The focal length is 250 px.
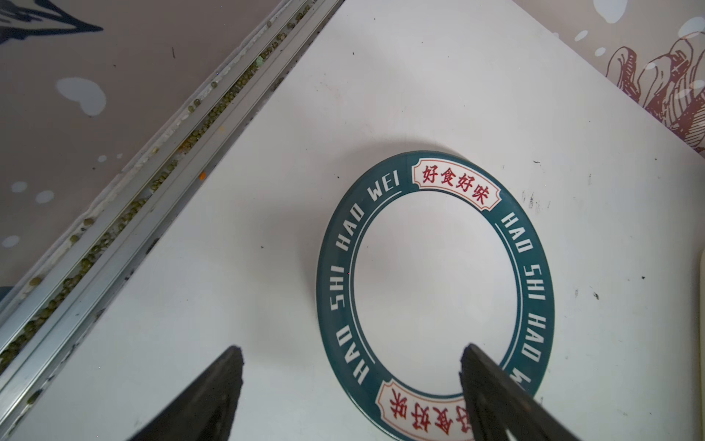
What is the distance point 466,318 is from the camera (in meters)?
0.182

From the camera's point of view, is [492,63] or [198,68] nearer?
[198,68]

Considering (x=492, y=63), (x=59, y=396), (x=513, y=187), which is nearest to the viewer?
(x=59, y=396)

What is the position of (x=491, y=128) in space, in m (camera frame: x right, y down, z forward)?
(0.135, -0.077, 0.236)

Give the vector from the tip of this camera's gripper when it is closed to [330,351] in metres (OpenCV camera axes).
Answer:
(-0.011, 0.021, 0.046)

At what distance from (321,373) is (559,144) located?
30.2 centimetres

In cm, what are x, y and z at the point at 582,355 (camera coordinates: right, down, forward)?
(19.2, 10.9, 20.5)

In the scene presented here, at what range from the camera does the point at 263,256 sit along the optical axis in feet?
0.518

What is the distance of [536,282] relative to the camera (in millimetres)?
192

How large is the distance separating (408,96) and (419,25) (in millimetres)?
82

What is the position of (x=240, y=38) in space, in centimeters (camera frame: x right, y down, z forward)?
(-10.4, -15.6, 23.4)

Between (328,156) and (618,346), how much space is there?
0.963 ft

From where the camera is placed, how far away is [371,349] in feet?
0.511

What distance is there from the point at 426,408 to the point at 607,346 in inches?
7.26

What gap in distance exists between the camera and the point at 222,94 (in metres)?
0.224

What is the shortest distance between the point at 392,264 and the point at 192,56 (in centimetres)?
21.6

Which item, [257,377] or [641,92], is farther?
[641,92]

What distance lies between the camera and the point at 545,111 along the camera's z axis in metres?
0.262

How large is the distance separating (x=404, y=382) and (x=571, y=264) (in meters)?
0.189

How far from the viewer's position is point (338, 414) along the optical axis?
0.150 m

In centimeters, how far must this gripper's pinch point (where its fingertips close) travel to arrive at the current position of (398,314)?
8.2

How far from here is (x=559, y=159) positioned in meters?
0.251

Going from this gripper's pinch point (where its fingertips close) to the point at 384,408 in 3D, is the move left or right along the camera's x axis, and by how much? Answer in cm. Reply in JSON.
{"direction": "right", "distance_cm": 2.0}

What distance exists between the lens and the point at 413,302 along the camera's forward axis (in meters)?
0.174

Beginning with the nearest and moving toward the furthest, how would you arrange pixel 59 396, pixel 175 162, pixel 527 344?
pixel 59 396 < pixel 527 344 < pixel 175 162

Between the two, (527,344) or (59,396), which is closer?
(59,396)

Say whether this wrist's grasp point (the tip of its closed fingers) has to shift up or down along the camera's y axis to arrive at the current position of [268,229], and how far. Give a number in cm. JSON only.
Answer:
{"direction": "up", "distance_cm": 4.2}
